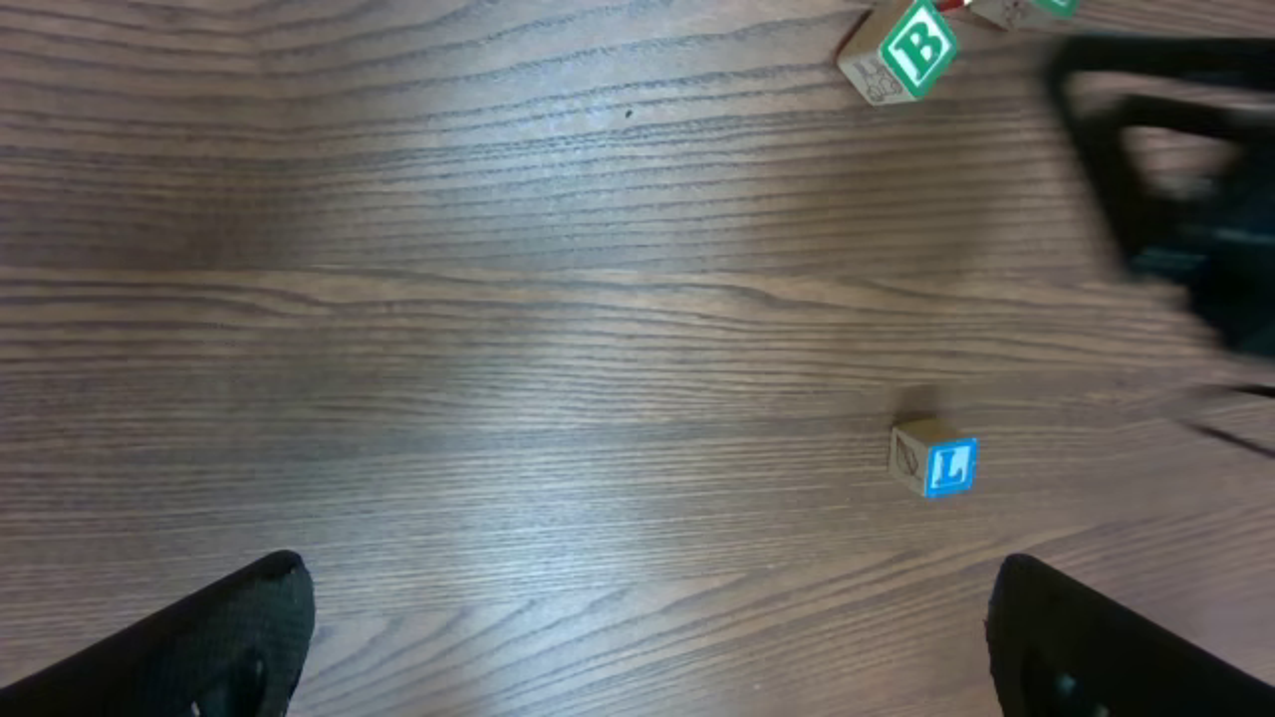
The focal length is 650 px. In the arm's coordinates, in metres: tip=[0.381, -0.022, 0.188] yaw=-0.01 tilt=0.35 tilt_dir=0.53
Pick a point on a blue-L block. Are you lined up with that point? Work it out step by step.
Blue-L block: at (953, 457)
Going straight down, the gripper lands at: (501, 317)
Offset right in the image ≈ 0.222 m
Offset up in the image ≈ -0.079 m
Image right, in the arm's axes = (cos(yaw), sin(yaw)) = (cos(-0.01), sin(-0.01)) = (1.000, -0.010)
Image up, in the arm's axes = (-sin(yaw), cos(yaw)) = (0.010, 1.000)
Move = offset right · image right + offset up · image up = 0.222 · (1.000, -0.010) + (-0.079) · (0.010, 1.000) = (0.221, -0.081) m
Target = tip + move = (0.381, -0.022) + (0.221, -0.081) = (0.602, -0.103) m
Distance to move = √(0.221² + (-0.081)²) = 0.235 m
Lined up (within 0.02 m)? 0.235 ≥ 0.02, so no
